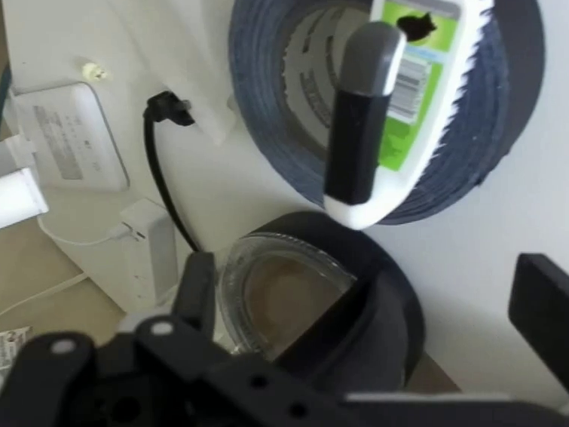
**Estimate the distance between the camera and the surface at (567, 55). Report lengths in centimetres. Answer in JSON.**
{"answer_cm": 25.0}

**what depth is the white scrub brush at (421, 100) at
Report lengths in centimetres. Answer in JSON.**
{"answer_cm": 21.7}

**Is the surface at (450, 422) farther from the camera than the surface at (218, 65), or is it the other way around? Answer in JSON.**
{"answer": "surface at (218, 65)"}

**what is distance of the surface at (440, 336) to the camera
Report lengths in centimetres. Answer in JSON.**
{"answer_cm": 37.3}

